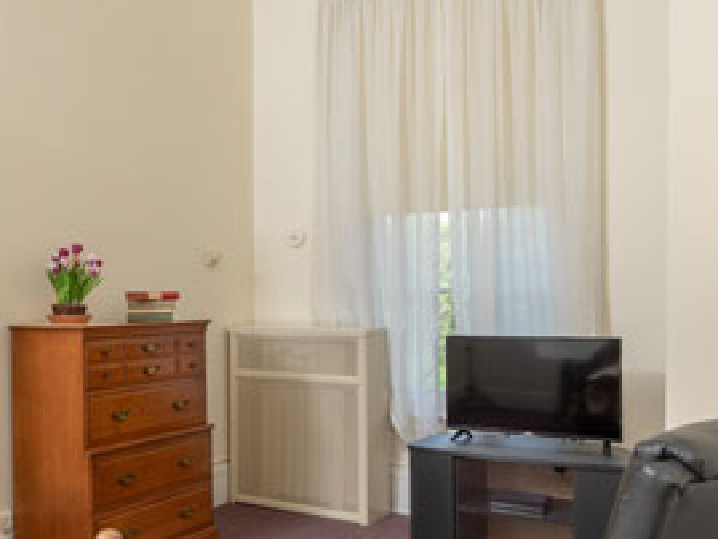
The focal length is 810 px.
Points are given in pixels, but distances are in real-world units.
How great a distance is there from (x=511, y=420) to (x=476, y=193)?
1220mm

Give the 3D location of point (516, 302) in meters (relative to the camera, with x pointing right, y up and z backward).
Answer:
(0.78, -0.18, -4.35)

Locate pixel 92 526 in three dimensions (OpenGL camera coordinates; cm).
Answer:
(-110, -106, -316)

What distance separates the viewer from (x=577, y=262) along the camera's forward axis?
4.22 metres

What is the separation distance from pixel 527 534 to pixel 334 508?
1.05m

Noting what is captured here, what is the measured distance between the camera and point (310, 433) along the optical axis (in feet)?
15.0

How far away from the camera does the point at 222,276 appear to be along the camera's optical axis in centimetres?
488

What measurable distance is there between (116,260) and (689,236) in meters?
2.55

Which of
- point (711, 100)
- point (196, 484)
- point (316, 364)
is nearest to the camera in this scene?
point (711, 100)

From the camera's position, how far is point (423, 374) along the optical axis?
452 cm

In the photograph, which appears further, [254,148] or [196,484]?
[254,148]

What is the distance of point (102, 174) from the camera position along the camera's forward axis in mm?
3935

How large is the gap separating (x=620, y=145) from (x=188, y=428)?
253cm

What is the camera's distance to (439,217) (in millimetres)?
4601

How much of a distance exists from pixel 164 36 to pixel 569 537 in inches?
130

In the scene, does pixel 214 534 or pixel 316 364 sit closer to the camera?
pixel 214 534

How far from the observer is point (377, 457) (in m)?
4.53

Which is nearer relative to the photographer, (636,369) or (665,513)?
(665,513)

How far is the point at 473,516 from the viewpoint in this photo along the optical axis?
3.88 metres

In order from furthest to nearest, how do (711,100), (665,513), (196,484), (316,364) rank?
(316,364) > (196,484) > (711,100) > (665,513)

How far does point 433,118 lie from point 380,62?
0.47m

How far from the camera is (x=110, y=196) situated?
13.1 feet

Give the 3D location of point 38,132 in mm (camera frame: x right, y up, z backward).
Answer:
(-1471, 633, -3561)
